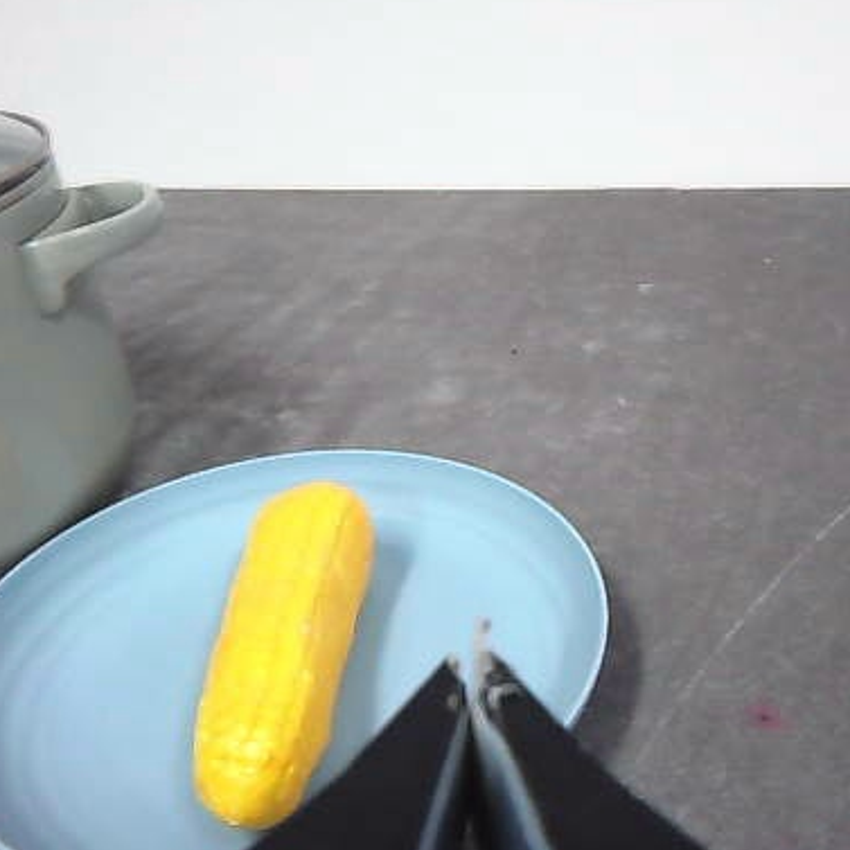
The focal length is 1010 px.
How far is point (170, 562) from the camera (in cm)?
36.6
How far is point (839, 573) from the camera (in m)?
0.346
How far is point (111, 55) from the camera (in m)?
0.786
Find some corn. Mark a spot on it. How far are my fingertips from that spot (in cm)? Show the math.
Where the fingertips would meet: at (472, 681), depth: about 13.4 cm
Corn: at (285, 648), depth: about 27.7 cm
Ahead = object depth - fingertip depth = 27.7 - 13.4 = 14.3 cm
Right of the fingertips: about -5.1 cm
Down from the fingertips: about 1.9 cm
Distance = sqrt(ahead^2 + right^2 + down^2) = sqrt(14.3^2 + (-5.1)^2 + 1.9^2) = 15.3 cm
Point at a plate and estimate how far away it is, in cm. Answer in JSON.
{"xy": [52, 693], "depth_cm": 31.4}
